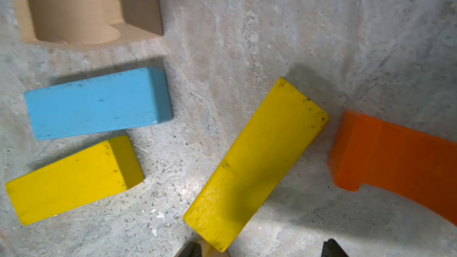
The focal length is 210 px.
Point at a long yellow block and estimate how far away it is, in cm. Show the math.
Position in the image: (288, 120)
Endpoints: (199, 233), (305, 97)
Apparent size = sqrt((305 - 199)**2 + (233 - 97)**2) = 172 px
Physical size ~ 8.4 cm
Distance from the camera = focal length * physical size / apparent size = 210 * 8.4 / 172 = 10.3 cm
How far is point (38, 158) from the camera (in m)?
0.148
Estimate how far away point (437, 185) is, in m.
0.089
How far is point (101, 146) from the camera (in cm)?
12.2
